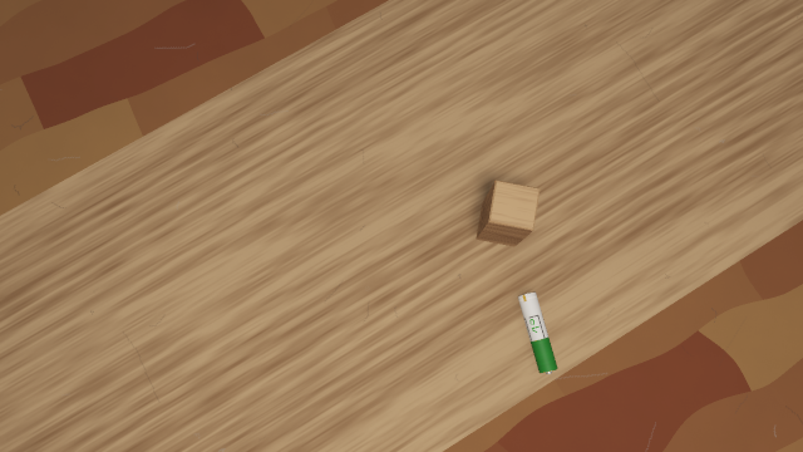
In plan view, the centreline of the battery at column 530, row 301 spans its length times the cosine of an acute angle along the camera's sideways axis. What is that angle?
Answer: 76°
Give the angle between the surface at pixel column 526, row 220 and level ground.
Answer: 1°
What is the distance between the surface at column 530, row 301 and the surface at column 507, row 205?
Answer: 0.066 metres
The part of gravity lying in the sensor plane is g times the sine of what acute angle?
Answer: 11°
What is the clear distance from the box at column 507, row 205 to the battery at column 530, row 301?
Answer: 0.028 metres
